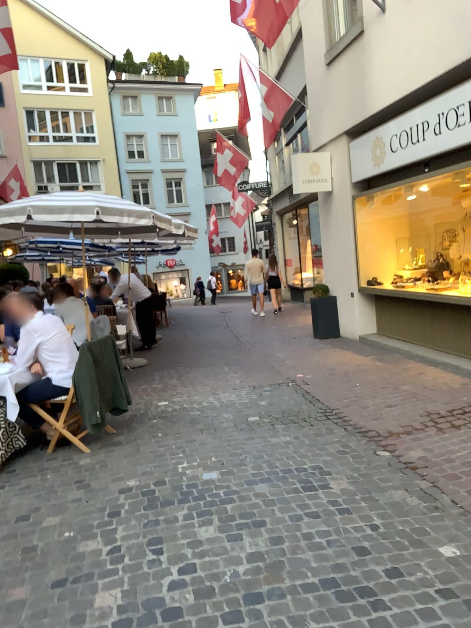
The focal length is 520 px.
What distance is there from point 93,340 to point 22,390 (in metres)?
0.67

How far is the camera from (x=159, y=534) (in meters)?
2.78

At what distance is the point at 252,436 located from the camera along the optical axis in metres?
4.25

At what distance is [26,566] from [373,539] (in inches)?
68.3

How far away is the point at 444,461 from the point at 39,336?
10.6 ft

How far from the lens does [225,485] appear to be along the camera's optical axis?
332 cm

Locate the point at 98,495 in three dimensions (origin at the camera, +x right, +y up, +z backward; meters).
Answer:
(-0.87, -1.21, -3.36)

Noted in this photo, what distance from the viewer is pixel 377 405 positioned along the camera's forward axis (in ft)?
15.7

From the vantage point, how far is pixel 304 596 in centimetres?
222

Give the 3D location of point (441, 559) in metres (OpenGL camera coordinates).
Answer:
(0.97, -1.18, -2.44)

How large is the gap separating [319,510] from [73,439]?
6.88 ft

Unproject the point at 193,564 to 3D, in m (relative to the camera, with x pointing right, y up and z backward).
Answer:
(-0.19, -1.22, -2.50)

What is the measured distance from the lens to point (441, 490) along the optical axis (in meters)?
3.17

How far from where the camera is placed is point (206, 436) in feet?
14.1

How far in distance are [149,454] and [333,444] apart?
141cm

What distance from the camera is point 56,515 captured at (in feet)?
10.4

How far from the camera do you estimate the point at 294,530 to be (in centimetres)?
275
